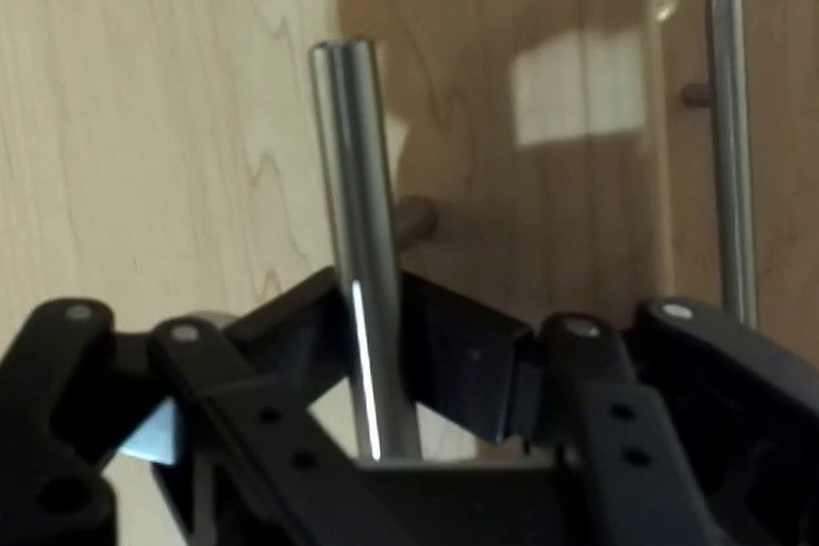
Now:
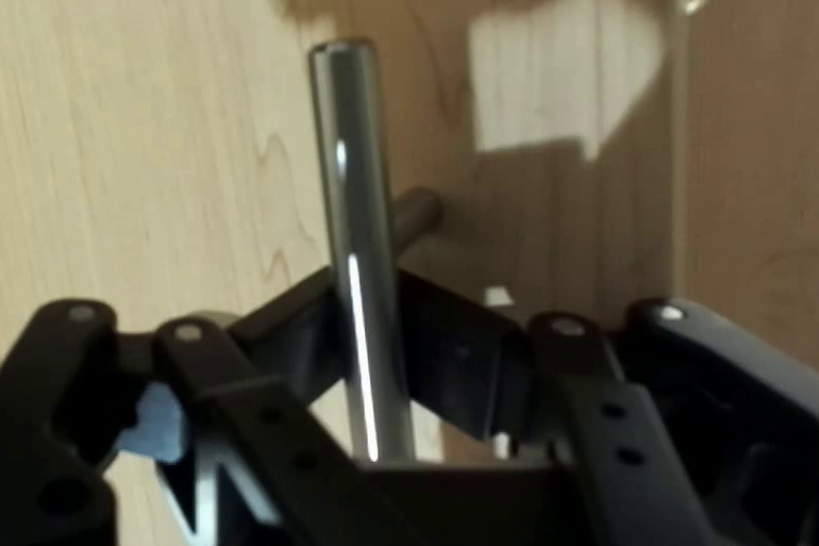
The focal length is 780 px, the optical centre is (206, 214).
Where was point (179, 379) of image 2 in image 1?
on the gripper
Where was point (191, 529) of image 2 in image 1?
moved
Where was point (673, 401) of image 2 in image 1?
on the gripper
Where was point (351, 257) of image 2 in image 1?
moved
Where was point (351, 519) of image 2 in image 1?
on the gripper
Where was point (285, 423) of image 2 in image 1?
on the gripper
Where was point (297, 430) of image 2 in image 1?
on the gripper
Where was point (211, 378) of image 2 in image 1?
on the gripper
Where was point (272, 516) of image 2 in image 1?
on the gripper
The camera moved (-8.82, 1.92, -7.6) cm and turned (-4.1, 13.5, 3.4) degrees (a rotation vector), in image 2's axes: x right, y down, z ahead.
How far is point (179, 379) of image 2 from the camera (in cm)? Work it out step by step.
Match in image 1: it moves with the camera, so can't triangulate
Depth ≈ 11.2 cm
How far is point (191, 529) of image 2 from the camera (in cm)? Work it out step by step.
Match in image 1: it moved, so can't triangulate
Depth ≈ 11.5 cm
